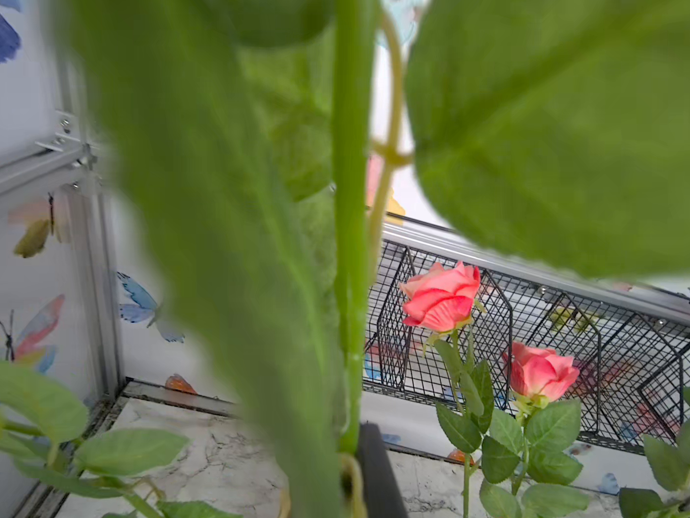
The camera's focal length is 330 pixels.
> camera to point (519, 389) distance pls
About 33.6 cm.
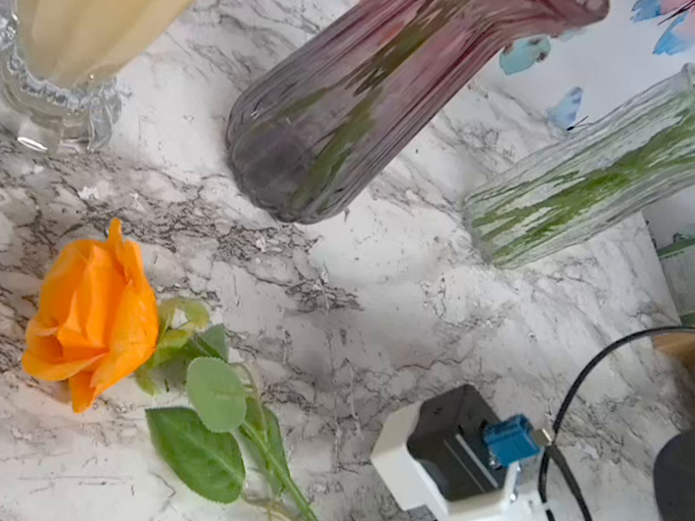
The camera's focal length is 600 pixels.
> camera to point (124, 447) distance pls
About 28.3 cm.
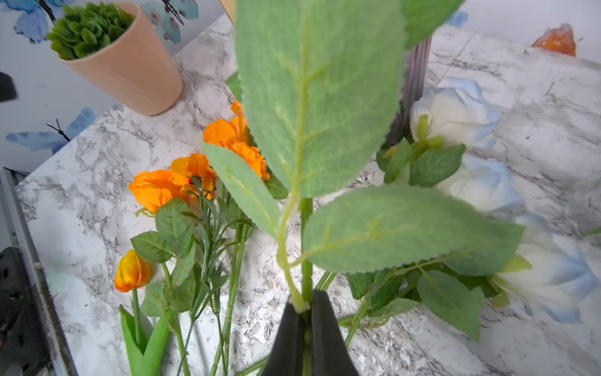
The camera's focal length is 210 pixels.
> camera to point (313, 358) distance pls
About 6.9 cm.
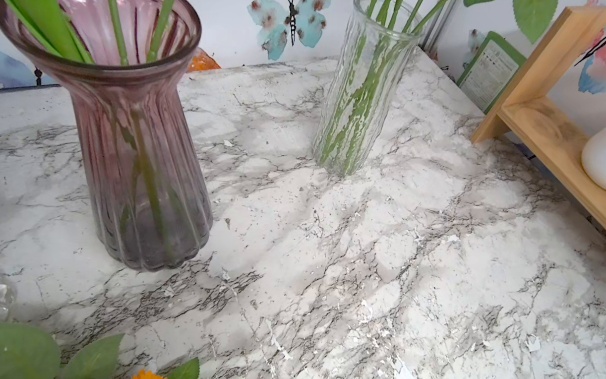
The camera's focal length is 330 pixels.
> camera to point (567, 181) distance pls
About 47.1 cm.
